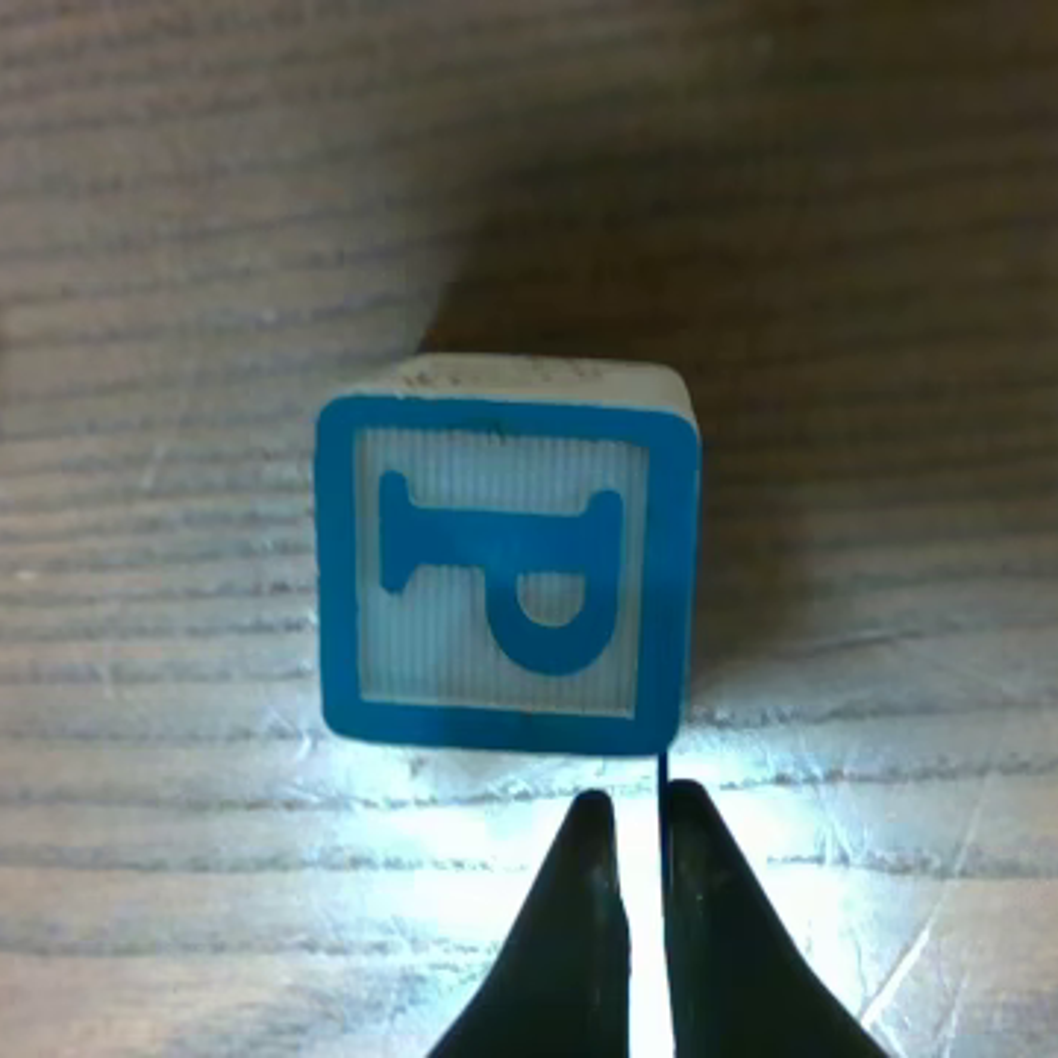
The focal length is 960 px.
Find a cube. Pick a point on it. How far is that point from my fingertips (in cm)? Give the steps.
Where the fingertips would meet: pixel (614, 874), depth ≈ 9.5 cm
Cube: pixel (504, 465), depth ≈ 7.3 cm
Ahead = object depth − fingertip depth = 7.3 − 9.5 = -2.2 cm
Right of the fingertips ≈ -0.8 cm
Down from the fingertips ≈ -3.9 cm
Total distance = √(ahead² + right² + down²) = √((-2.2)² + (-0.8)² + (-3.9)²) = 4.5 cm
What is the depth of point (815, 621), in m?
0.106
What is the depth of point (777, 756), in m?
0.110
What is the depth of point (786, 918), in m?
0.116
